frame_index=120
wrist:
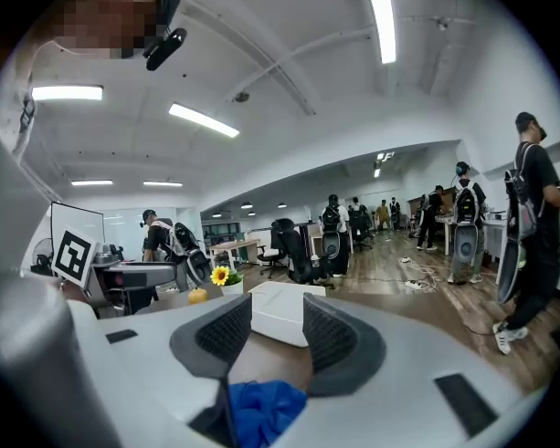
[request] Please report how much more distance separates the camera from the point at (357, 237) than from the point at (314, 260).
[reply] Approx. 1.78 metres
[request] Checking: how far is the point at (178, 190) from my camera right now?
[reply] Approx. 4.44 metres
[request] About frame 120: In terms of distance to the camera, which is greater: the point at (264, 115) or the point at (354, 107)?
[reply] The point at (264, 115)
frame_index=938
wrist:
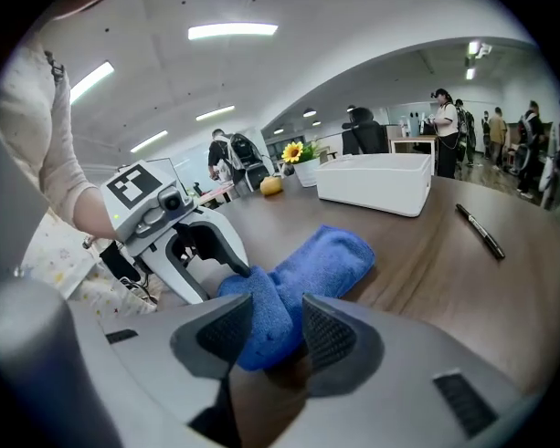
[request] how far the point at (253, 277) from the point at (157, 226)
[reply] Approx. 0.12 metres
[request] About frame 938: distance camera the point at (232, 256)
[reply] Approx. 0.14 metres
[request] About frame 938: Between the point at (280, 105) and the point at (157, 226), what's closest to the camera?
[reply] The point at (157, 226)
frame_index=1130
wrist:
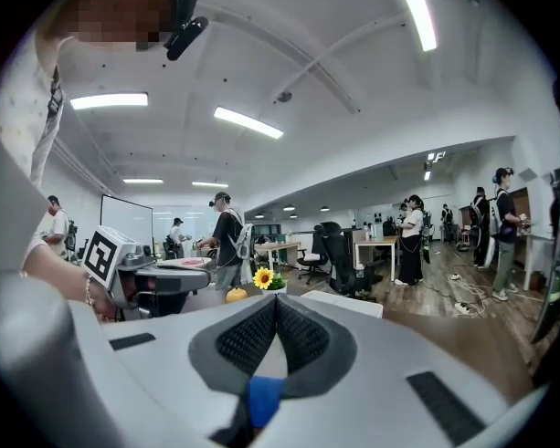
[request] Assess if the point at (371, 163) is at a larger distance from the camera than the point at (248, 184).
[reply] No
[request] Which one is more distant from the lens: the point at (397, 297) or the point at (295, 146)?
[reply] The point at (295, 146)
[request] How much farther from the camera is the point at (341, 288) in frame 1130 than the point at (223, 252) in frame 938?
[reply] 1.19 metres
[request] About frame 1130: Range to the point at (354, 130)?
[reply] Approx. 2.26 metres
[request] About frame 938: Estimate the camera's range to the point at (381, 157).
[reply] Approx. 0.31 metres
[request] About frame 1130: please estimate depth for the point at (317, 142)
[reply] Approx. 2.94 metres
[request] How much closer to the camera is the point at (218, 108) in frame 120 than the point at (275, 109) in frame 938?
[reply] 1.43 metres
